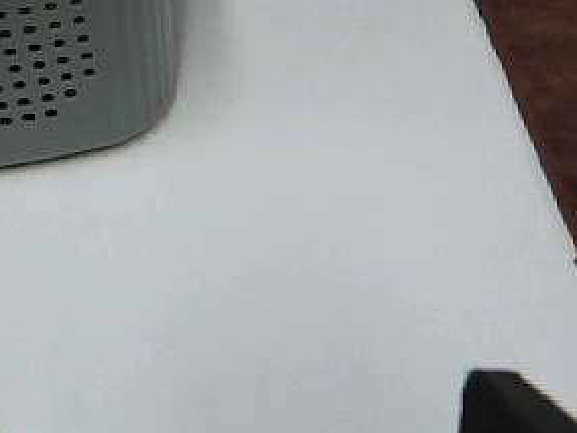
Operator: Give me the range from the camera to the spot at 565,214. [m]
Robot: 0.455 meters
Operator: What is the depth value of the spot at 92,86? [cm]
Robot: 43.9 centimeters
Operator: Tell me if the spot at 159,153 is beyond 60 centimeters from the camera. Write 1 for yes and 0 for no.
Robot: 0
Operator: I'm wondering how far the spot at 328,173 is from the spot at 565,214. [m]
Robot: 0.106 meters
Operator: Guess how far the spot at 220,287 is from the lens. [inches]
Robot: 16.9 inches
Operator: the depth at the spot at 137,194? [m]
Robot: 0.463 meters
